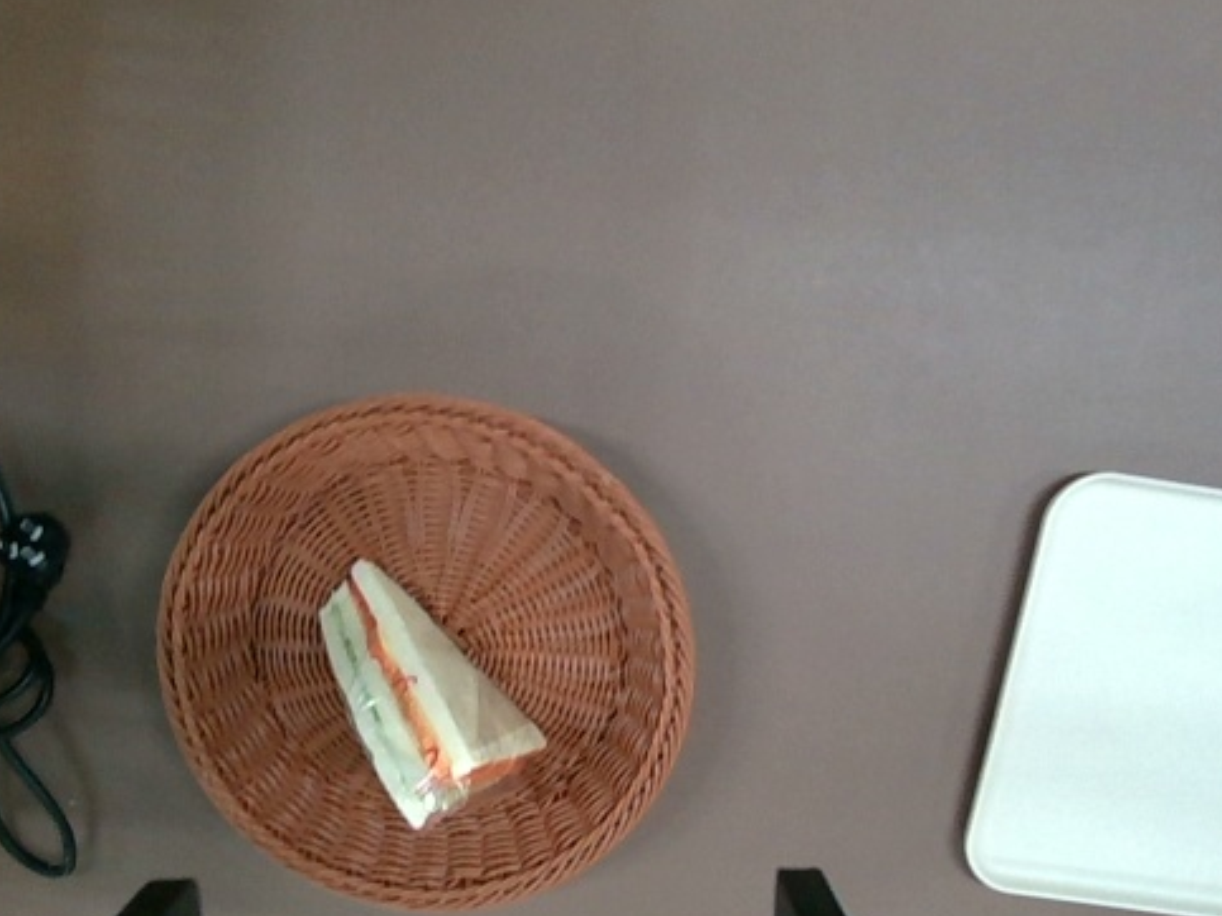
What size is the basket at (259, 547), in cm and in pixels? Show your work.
True span ~ 29.1 cm
Opposite edges: (158, 652), (694, 652)
Span in the image = 694 - 158 = 536 px
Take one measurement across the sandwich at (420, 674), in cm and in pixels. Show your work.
True span ~ 6.9 cm
Opposite edges: (352, 722), (459, 649)
Span in the image = sqrt((459 - 352)**2 + (722 - 649)**2) = 130 px
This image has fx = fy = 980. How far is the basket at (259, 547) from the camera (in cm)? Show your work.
Distance = focal length * true span / span in the image = 980 * 29.1 / 536 = 53.2 cm
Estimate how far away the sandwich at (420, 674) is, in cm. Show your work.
Distance = focal length * true span / span in the image = 980 * 6.9 / 130 = 52.0 cm
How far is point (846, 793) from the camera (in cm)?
60.7
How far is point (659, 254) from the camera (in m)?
0.539
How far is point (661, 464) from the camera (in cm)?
56.4
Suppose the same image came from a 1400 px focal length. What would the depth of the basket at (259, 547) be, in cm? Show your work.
Distance = focal length * true span / span in the image = 1400 * 29.1 / 536 = 76.0 cm
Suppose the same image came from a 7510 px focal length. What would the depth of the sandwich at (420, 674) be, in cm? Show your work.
Distance = focal length * true span / span in the image = 7510 * 6.9 / 130 = 398.6 cm
